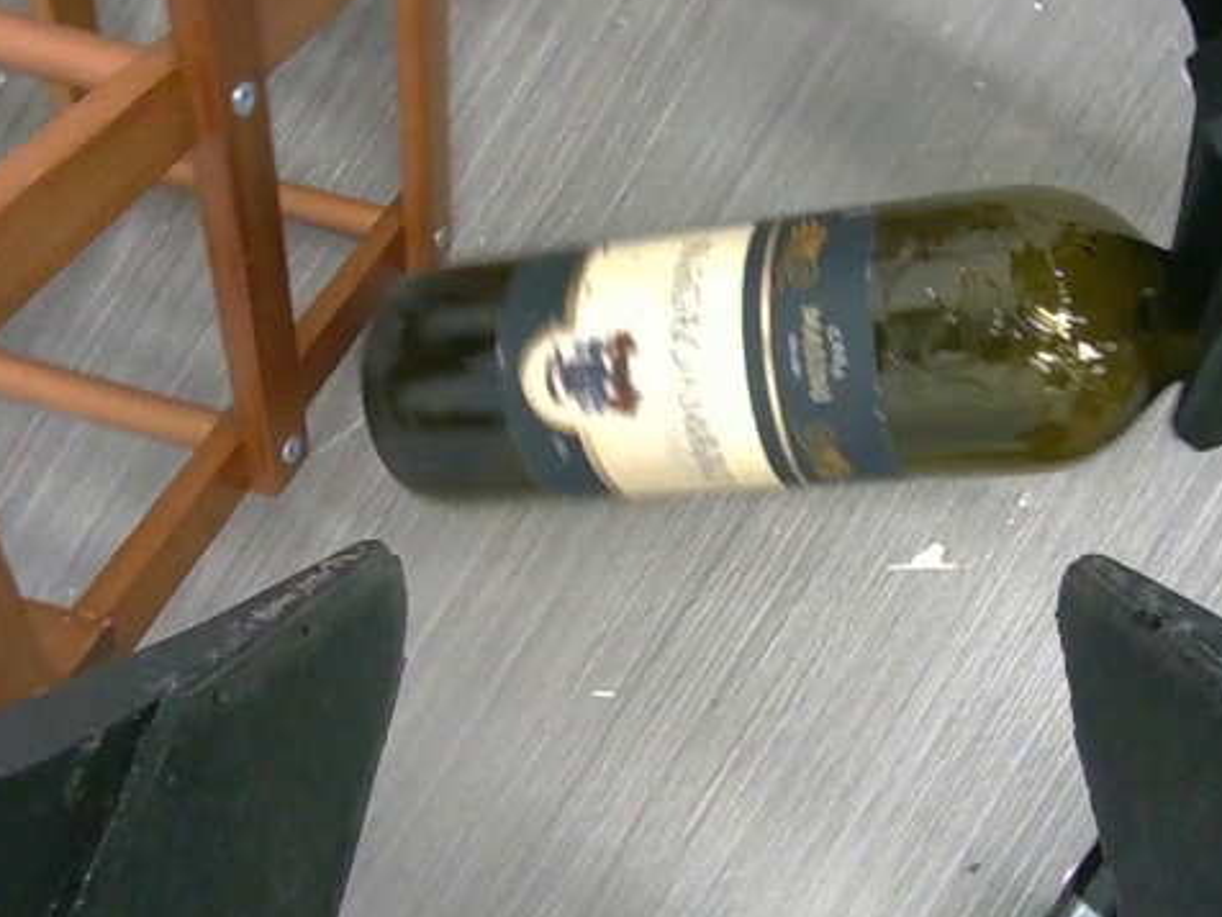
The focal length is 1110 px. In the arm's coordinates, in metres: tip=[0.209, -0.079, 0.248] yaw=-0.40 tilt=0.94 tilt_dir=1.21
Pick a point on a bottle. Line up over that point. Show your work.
Bottle: pixel (948, 335)
Going straight down, the gripper lands at: (774, 538)
Gap right in the picture ≈ 0.043 m
Gap up in the picture ≈ 0.049 m
Picture right, in the arm's axes = (cos(yaw), sin(yaw)) = (cos(-0.40), sin(-0.40)) = (0.921, -0.389)
Picture up, in the arm's axes = (-sin(yaw), cos(yaw)) = (0.389, 0.921)
Move = gap right × picture right + gap up × picture up = 0.043 × (0.921, -0.389) + 0.049 × (0.389, 0.921) = (0.059, 0.028) m
Target = tip + move = (0.209, -0.079) + (0.059, 0.028) = (0.268, -0.051) m
Length of the move = √(0.059² + 0.028²) = 0.065 m
Lined up already (within 0.02 m)? 0.065 ≥ 0.02, so no
